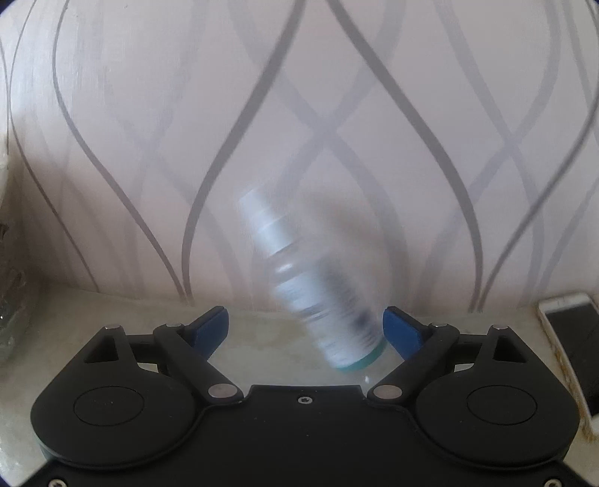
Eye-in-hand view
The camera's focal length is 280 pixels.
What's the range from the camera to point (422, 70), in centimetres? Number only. 15.8
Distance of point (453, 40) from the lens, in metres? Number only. 0.141
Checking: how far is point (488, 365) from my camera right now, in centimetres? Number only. 6.2
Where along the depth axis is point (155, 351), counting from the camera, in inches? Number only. 3.2
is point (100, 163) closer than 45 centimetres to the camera yes
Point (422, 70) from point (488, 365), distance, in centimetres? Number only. 18.9
